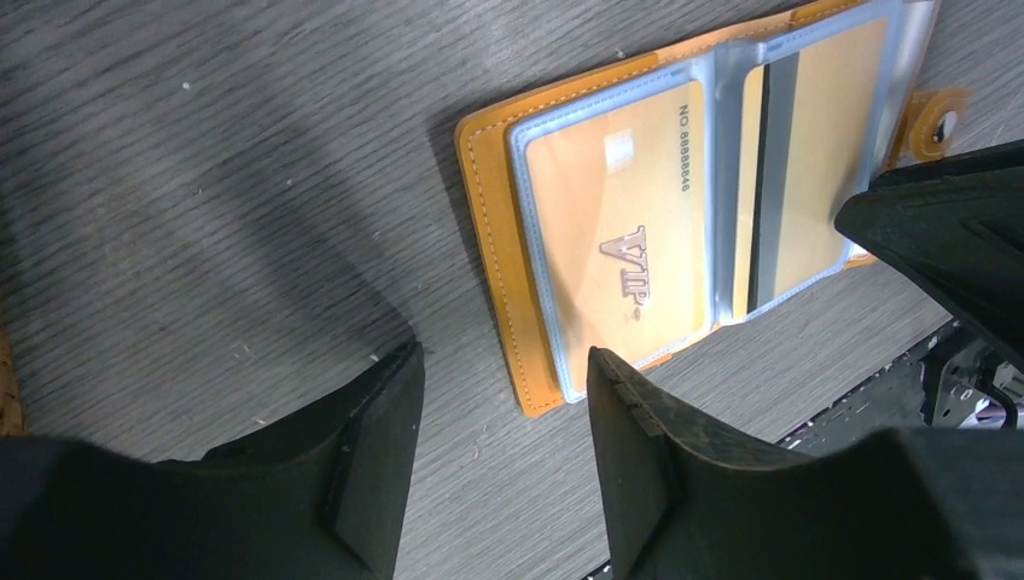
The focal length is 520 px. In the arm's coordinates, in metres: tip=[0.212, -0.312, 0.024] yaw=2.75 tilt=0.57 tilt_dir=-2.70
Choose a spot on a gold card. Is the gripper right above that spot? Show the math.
Gold card: pixel (616, 168)
Where the gripper would land: (486, 336)
Offset right in the picture ~ 0.032 m
Offset up in the picture ~ 0.051 m
Picture right, in the arm's axes = (cos(yaw), sin(yaw)) = (cos(2.75), sin(2.75)) = (-0.924, 0.382)
Picture up, in the arm's axes = (-sin(yaw), cos(yaw)) = (-0.382, -0.924)
Move = offset right * picture right + offset up * picture up = 0.032 * (-0.924, 0.382) + 0.051 * (-0.382, -0.924) = (-0.049, -0.035) m
Goal = tip + move = (0.212, -0.312) + (-0.049, -0.035) = (0.163, -0.347) m
Length of the move = sqrt((-0.049)**2 + (-0.035)**2) = 0.060 m
Lined up (within 0.02 m)? 0.060 >= 0.02, so no
